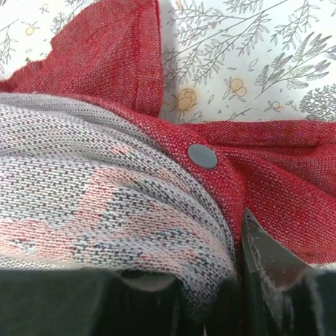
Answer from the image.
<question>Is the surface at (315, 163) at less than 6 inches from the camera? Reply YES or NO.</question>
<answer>NO</answer>
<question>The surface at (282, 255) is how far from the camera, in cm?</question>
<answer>Approximately 8.4 centimetres.</answer>
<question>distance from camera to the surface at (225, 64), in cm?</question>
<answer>Around 26.5 centimetres.</answer>
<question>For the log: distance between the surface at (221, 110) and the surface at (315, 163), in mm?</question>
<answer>Looks like 91 millimetres.</answer>
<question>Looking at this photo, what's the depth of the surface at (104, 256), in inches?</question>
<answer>It's about 3.5 inches away.</answer>
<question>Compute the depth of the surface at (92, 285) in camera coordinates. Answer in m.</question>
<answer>It's about 0.035 metres away.</answer>
